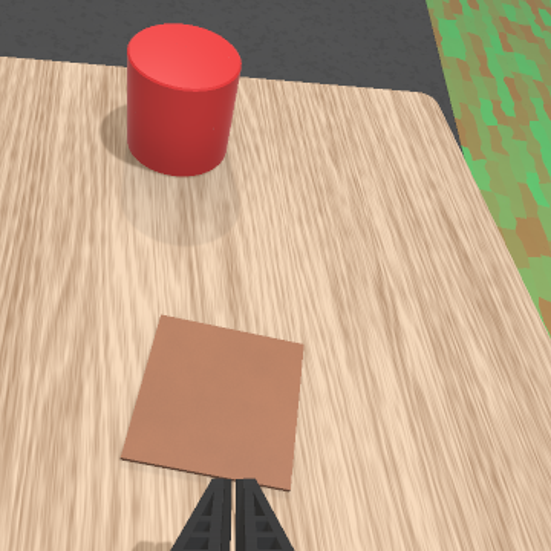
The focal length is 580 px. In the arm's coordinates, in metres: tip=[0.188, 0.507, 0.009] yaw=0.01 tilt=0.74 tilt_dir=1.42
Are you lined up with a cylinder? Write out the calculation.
Cylinder: pixel (181, 98)
Spot straight below the gripper: (206, 548)
Offset right in the picture ≈ -0.028 m
Offset up in the picture ≈ 0.201 m
Picture right, in the arm's axes = (cos(yaw), sin(yaw)) = (cos(0.01), sin(0.01)) = (1.000, 0.010)
Picture up, in the arm's axes = (-sin(yaw), cos(yaw)) = (-0.010, 1.000)
Move = offset right × picture right + offset up × picture up = -0.028 × (1.000, 0.010) + 0.201 × (-0.010, 1.000) = (-0.030, 0.201) m
Goal = tip + move = (0.188, 0.507) + (-0.030, 0.201) = (0.158, 0.708) m
Length of the move = √((-0.030)² + 0.201²) = 0.203 m
Lined up (within 0.02 m)? 0.203 ≥ 0.02, so no
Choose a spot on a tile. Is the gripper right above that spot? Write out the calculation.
Tile: pixel (218, 404)
Spot straight below the gripper: (206, 548)
Offset right in the picture ≈ 0.003 m
Offset up in the picture ≈ 0.059 m
Picture right, in the arm's axes = (cos(yaw), sin(yaw)) = (cos(0.01), sin(0.01)) = (1.000, 0.010)
Picture up, in the arm's axes = (-sin(yaw), cos(yaw)) = (-0.010, 1.000)
Move = offset right × picture right + offset up × picture up = 0.003 × (1.000, 0.010) + 0.059 × (-0.010, 1.000) = (0.002, 0.059) m
Goal = tip + move = (0.188, 0.507) + (0.002, 0.059) = (0.190, 0.566) m
Length of the move = √(0.002² + 0.059²) = 0.059 m
Lined up (within 0.02 m)? 0.059 ≥ 0.02, so no
